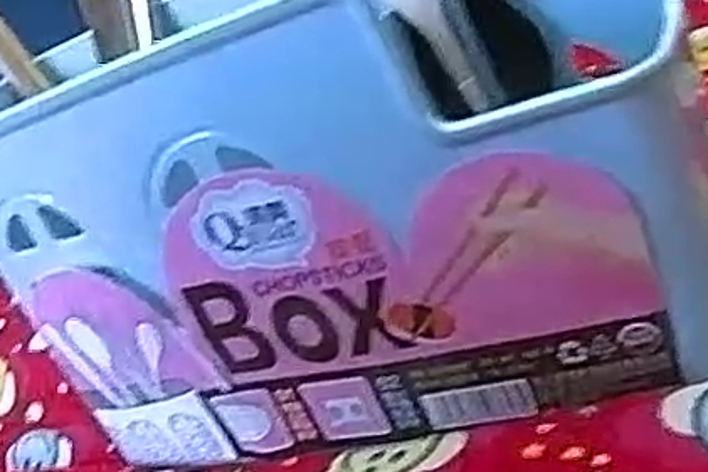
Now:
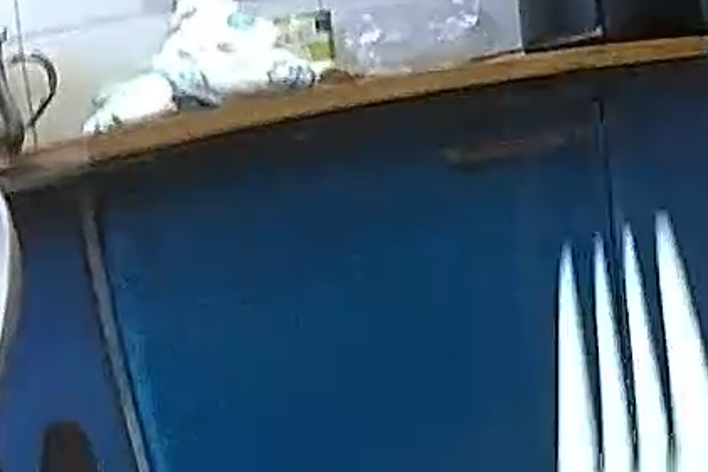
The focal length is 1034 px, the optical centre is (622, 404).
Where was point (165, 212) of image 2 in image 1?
out of view
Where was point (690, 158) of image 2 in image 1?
out of view
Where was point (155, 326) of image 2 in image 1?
out of view
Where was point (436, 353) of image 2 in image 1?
out of view
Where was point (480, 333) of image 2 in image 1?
out of view
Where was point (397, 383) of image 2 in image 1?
out of view
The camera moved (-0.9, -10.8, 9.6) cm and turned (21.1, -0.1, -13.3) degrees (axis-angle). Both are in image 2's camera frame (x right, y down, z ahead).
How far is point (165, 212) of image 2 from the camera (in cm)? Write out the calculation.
Same point in image 1: out of view, so can't triangulate
Depth by eye ≈ 67.1 cm
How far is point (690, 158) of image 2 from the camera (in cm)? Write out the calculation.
Same point in image 1: out of view, so can't triangulate
Depth by eye ≈ 100.2 cm
